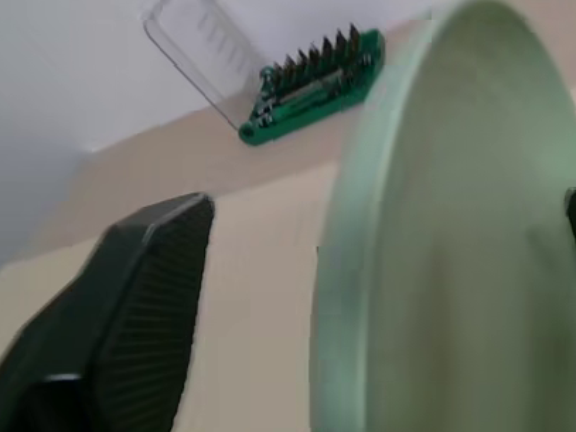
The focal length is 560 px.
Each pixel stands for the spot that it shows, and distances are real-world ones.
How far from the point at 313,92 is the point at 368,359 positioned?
1.585ft

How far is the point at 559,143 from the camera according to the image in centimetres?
18.0

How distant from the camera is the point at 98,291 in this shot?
6.8 centimetres

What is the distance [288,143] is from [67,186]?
0.496 metres

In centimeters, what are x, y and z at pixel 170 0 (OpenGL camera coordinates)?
(-12.1, 22.2, -57.1)

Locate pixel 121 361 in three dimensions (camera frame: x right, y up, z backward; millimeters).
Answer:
(-19, -16, -66)

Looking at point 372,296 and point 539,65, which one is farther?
point 539,65

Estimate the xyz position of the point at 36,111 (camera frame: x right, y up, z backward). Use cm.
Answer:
(-35.1, 14.7, -79.8)

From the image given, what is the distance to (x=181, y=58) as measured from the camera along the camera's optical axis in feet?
1.898

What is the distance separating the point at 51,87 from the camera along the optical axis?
763 millimetres

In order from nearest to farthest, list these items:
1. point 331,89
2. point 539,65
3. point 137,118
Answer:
point 539,65
point 331,89
point 137,118

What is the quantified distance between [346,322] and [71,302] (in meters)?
0.038

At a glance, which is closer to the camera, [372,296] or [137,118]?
[372,296]

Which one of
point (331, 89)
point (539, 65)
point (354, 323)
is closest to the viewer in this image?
point (354, 323)

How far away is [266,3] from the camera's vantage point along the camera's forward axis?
602mm

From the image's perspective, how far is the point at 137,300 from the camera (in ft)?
0.228

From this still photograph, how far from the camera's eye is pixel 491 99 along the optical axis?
155 millimetres

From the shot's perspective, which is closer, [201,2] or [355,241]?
[355,241]

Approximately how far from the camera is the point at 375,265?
0.087m

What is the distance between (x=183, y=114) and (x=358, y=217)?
27.01 inches

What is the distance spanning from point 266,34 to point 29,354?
2.002 ft

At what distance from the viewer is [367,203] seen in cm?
9.0
